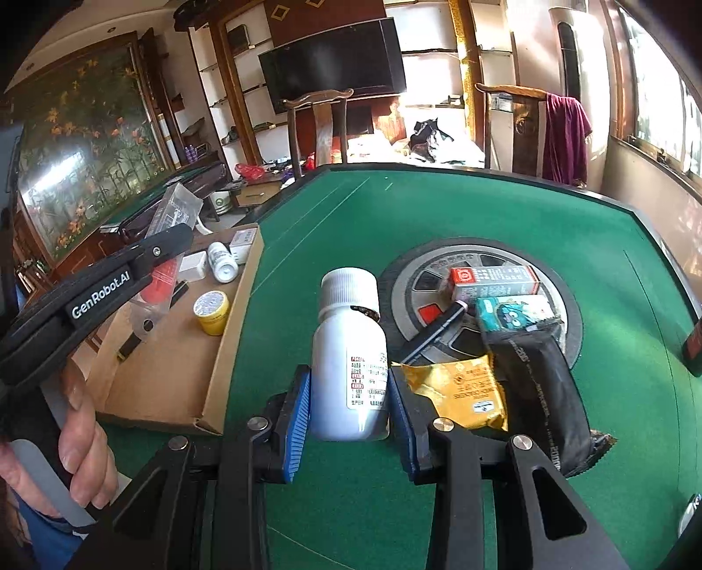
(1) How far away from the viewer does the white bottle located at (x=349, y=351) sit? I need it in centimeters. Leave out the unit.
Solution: 10.7
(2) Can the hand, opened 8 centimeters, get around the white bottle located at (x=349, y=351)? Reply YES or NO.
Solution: YES
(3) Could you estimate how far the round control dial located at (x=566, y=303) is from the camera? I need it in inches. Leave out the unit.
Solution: 9.0
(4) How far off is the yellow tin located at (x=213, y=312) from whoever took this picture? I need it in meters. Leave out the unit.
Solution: 0.262
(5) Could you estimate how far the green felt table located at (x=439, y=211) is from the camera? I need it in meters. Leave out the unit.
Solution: 0.411
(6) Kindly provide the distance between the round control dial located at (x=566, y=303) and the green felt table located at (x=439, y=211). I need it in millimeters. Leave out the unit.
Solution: 256
